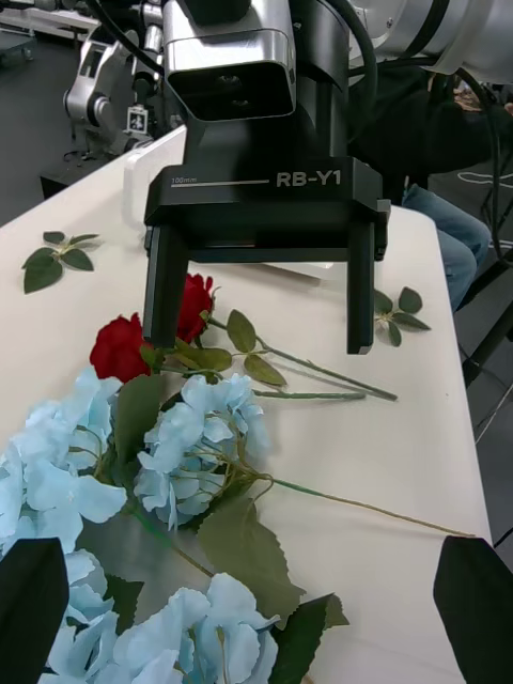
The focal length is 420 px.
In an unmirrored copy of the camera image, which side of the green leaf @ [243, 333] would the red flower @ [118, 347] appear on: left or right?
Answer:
left
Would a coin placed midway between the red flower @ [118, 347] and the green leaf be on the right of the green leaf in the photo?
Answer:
no
